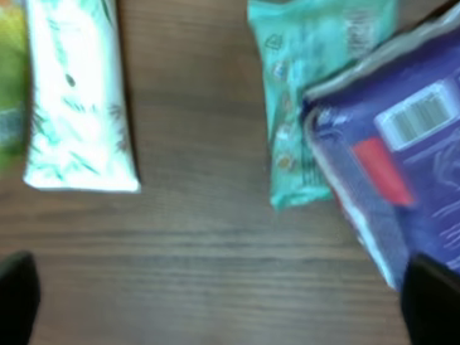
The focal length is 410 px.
Does a 2 inches opening suffice to grasp the barcode at x=430, y=108 across its width? -> Yes
Range to the barcode at x=430, y=108? -> 7.0 inches
Report the longest visible dimension of the barcode at x=430, y=108. -> 1.4 inches
